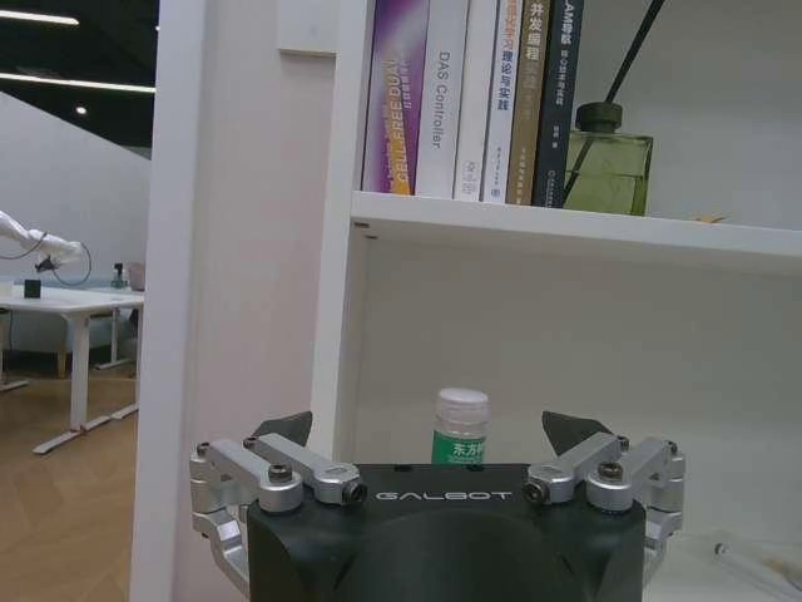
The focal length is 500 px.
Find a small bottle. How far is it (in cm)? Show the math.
Location: (464, 408)
Endpoints: (435, 425), (487, 429)
Size in the image = sqrt((487 - 435)^2 + (429 - 425)^2) = 52 px
Real size ≈ 3.8 cm
Distance from the camera = focal length * real size / size in the image = 500 * 3.8 / 52 = 36.5 cm
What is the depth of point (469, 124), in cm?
38.7
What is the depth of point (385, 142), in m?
0.39
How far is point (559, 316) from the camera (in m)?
0.58
